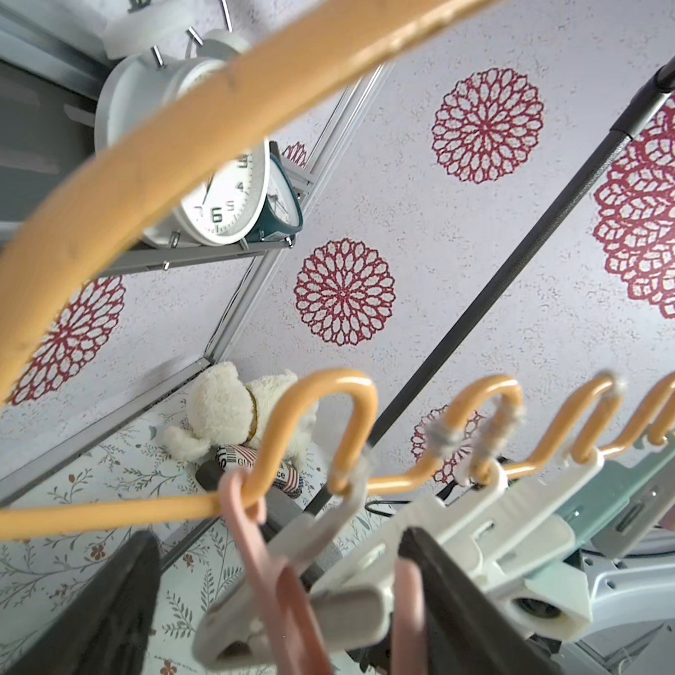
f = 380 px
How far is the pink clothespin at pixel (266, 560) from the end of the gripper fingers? 0.008 meters.
